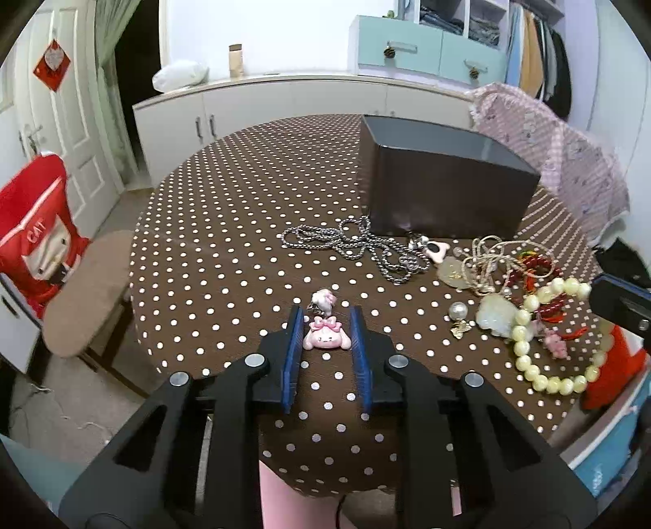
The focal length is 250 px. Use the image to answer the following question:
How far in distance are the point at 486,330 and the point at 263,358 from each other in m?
0.12

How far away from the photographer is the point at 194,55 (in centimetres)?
96.0

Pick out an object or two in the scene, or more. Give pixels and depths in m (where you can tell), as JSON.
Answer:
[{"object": "small pink-and-white trinket", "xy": [323, 299], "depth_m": 0.125}, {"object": "bracelet", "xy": [525, 342]}, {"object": "silver chain", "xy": [354, 243]}, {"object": "box", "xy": [447, 195], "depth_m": 0.153}, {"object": "pearl", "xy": [456, 312], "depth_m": 0.123}, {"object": "brown polka-dot table", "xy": [223, 243], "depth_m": 0.167}]

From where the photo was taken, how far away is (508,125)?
0.69m

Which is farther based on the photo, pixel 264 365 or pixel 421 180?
pixel 421 180

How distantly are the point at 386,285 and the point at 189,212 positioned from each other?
17.3 cm

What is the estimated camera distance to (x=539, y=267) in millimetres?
151

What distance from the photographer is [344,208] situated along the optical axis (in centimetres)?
20.3

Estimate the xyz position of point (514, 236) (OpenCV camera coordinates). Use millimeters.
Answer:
(174, -15, 185)

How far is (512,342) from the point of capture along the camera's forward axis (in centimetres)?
11.2

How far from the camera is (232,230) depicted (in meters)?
0.18

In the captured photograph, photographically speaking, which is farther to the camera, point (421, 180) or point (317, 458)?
point (421, 180)

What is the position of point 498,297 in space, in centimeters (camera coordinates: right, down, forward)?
(10.6, 2.8, 12.8)

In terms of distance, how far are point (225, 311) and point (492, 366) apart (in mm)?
149

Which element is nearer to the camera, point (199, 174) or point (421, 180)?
point (421, 180)

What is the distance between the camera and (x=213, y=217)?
19.0 centimetres

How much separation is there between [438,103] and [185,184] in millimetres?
1010

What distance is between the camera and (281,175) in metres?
0.25
